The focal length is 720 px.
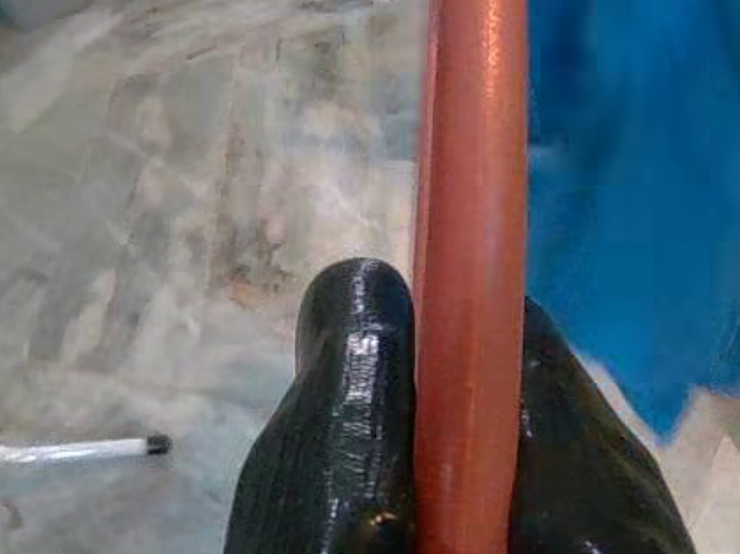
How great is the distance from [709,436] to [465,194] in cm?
88.5

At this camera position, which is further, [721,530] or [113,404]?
[113,404]

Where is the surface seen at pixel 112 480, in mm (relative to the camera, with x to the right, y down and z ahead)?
(-342, 271, 968)

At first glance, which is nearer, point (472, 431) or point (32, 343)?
point (472, 431)

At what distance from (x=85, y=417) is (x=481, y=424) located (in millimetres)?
1079

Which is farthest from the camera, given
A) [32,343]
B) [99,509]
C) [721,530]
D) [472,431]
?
[32,343]

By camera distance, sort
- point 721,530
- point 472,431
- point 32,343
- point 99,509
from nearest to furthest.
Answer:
point 472,431
point 721,530
point 99,509
point 32,343

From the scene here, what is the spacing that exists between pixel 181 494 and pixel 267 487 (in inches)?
36.86

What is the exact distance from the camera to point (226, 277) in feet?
3.719

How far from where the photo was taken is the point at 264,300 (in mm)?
1089

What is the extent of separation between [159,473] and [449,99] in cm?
96.9

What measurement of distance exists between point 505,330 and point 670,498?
0.020 m

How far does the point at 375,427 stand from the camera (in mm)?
65

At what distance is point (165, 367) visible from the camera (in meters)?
1.057

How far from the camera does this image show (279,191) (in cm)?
122.6

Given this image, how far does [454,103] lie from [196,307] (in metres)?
1.077

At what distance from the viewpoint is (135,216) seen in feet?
4.173

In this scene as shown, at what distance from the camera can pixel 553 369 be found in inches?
2.86

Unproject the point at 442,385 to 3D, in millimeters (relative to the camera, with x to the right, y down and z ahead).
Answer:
(6, 9, 63)

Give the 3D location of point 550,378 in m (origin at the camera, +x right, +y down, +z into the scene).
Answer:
(0.018, 0.010, 0.071)

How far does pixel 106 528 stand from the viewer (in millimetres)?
928

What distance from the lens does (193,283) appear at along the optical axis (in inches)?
45.01

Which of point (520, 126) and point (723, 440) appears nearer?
point (520, 126)
